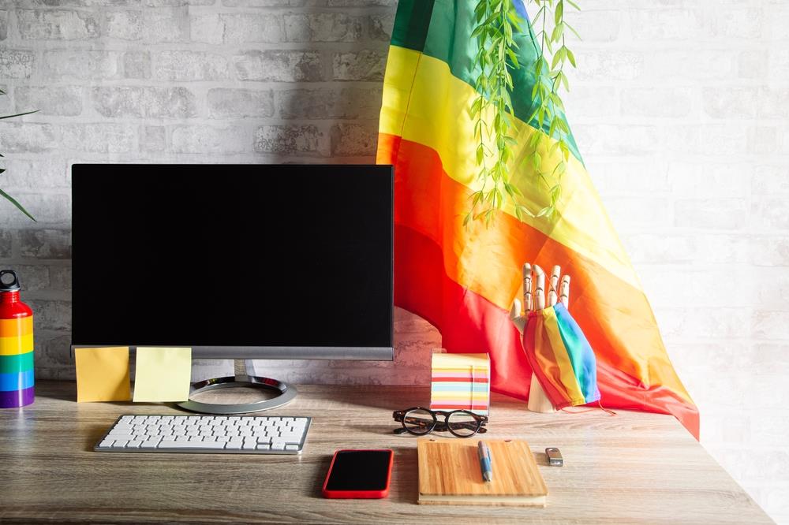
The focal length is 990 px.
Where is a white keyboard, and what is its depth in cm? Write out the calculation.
Location: (207, 434)
Edges: (104, 434), (306, 434)
Size in the image = 306 - 104 = 202 px
Physical size ≈ 28.1 cm
Depth = focal length · physical size / size in the image = 990 · 28.1 / 202 = 137.7 cm
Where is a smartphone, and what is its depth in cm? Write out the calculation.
Location: (359, 474)
Edges: (323, 483), (391, 466)
Size in the image = √((391 - 323)² + (483 - 466)²) = 70 px
Physical size ≈ 8.9 cm
Depth = focal length · physical size / size in the image = 990 · 8.9 / 70 = 125.9 cm
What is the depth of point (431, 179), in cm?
156.9
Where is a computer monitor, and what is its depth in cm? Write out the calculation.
Location: (235, 261)
Edges: (74, 251), (391, 270)
Size in the image = √((391 - 74)² + (270 - 251)²) = 318 px
Physical size ≈ 48.3 cm
Depth = focal length · physical size / size in the image = 990 · 48.3 / 318 = 150.4 cm
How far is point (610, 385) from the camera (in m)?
1.510
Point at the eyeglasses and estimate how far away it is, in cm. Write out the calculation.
Location: (431, 422)
Edges: (394, 419), (486, 423)
Size in the image = √((486 - 394)² + (423 - 419)²) = 92 px
Physical size ≈ 13.2 cm
Depth = focal length · physical size / size in the image = 990 · 13.2 / 92 = 142.0 cm
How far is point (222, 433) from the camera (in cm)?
137.8
